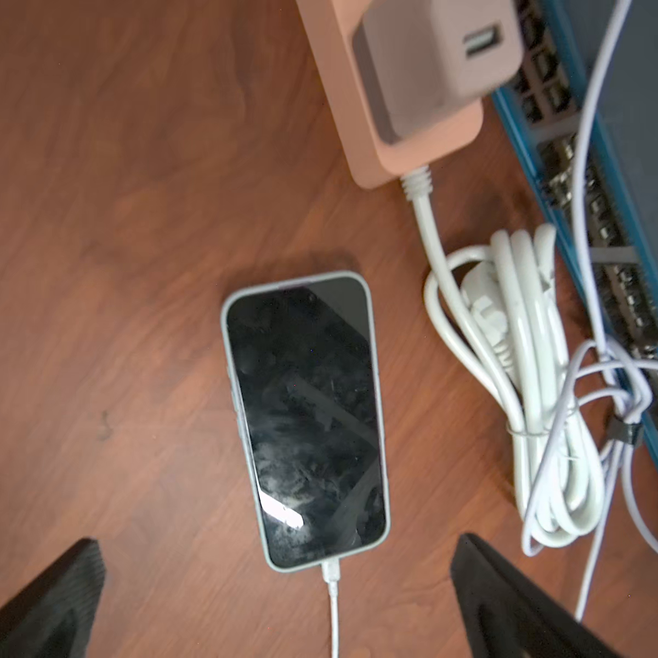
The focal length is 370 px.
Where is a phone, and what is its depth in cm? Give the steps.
Location: (298, 327)
Endpoints: (291, 280), (334, 556)
Size in pixels = √((334 − 291)² + (556 − 280)²) = 279 px
Actual size ≈ 15.0 cm
Distance from the camera = focal length × actual size ÷ size in pixels = 370 × 15.0 ÷ 279 = 19.9 cm
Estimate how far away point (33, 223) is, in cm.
16.1
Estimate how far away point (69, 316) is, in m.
0.17
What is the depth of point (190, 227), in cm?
17.3
